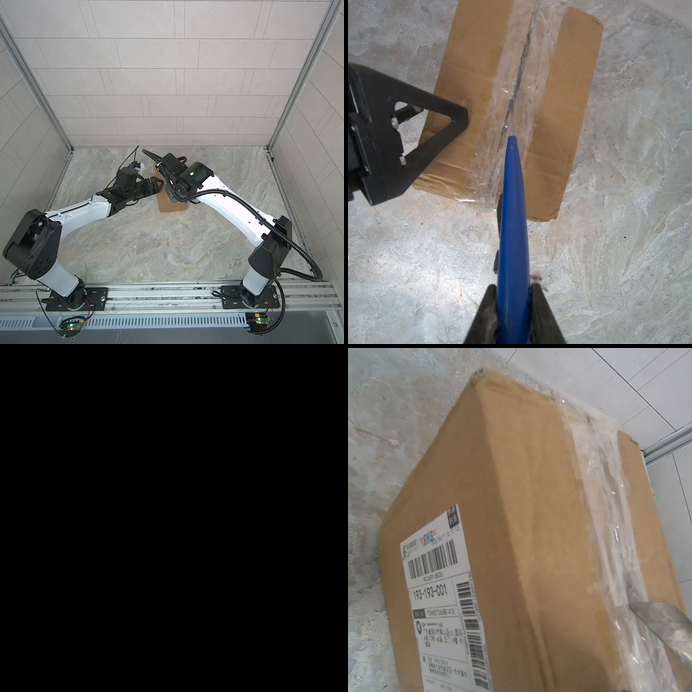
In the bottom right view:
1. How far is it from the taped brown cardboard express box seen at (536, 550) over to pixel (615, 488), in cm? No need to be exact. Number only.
7
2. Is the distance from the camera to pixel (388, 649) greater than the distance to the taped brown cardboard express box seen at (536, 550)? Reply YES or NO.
YES.
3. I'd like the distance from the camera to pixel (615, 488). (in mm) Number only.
137
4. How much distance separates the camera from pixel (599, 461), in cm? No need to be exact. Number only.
13
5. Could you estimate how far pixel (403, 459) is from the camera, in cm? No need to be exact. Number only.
24
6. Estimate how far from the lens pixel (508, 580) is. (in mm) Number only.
83
